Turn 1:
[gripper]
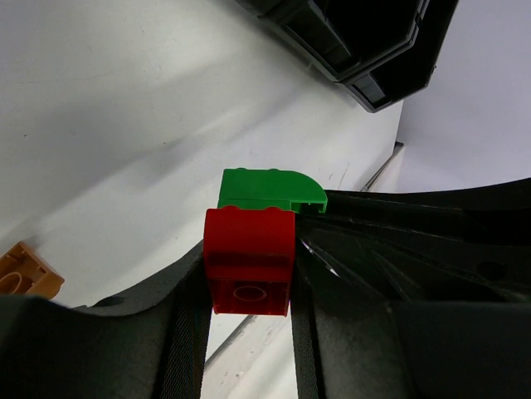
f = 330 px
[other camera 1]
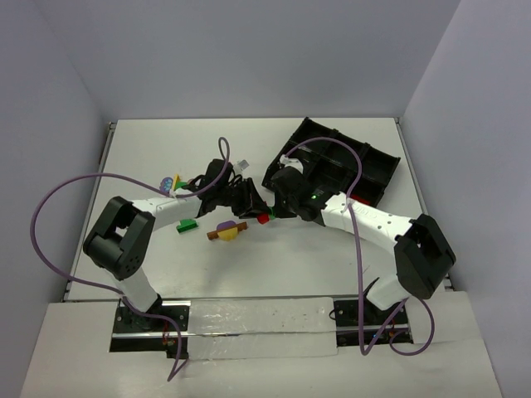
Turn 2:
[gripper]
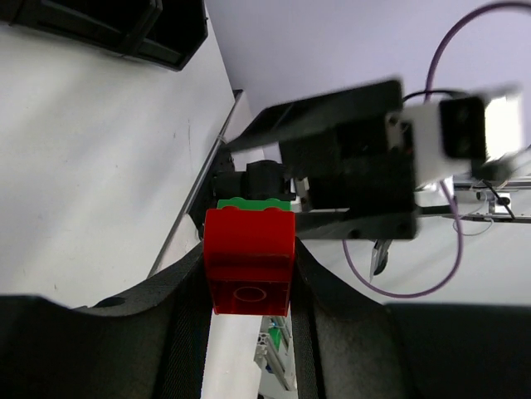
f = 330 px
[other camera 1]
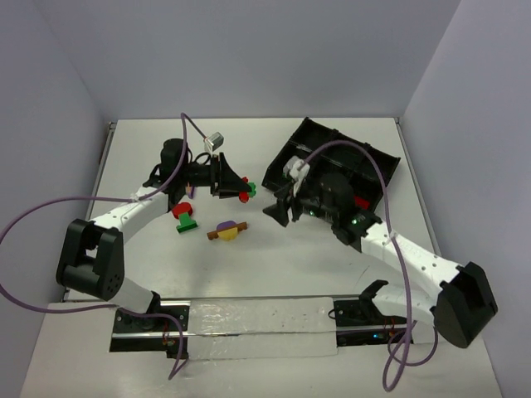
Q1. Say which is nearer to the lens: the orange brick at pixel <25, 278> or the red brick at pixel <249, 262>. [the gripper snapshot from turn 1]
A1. The red brick

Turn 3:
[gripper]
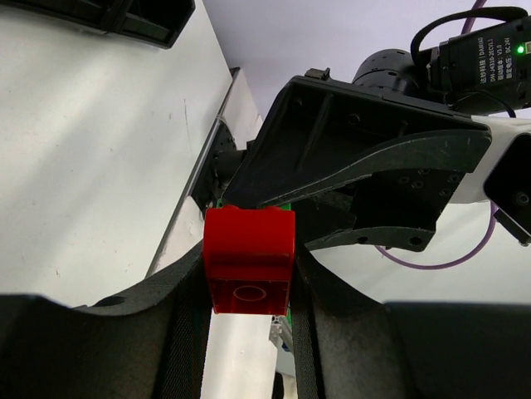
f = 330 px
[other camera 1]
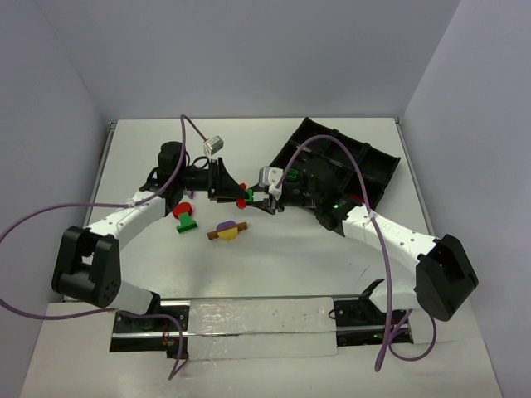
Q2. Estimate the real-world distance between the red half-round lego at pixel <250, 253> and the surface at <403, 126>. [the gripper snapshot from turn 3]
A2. 100 mm

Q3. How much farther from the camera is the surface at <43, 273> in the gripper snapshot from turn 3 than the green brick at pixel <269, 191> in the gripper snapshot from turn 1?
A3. 142 mm

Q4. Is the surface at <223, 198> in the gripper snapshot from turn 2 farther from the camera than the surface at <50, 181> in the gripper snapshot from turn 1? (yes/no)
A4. Yes

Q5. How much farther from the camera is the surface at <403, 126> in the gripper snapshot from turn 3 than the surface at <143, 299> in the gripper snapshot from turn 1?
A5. 78 mm

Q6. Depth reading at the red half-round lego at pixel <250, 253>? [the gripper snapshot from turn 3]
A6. 107 mm

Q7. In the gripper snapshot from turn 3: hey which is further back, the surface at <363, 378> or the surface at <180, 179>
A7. The surface at <180, 179>

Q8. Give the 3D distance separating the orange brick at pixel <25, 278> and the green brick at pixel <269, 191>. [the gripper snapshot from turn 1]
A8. 110 mm

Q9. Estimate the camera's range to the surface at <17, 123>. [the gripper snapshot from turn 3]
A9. 272 mm

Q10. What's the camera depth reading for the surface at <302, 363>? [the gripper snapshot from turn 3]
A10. 89 mm

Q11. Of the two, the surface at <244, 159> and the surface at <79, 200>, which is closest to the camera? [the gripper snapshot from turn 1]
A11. The surface at <79, 200>

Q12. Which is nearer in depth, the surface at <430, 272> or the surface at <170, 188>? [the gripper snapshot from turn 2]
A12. The surface at <170, 188>

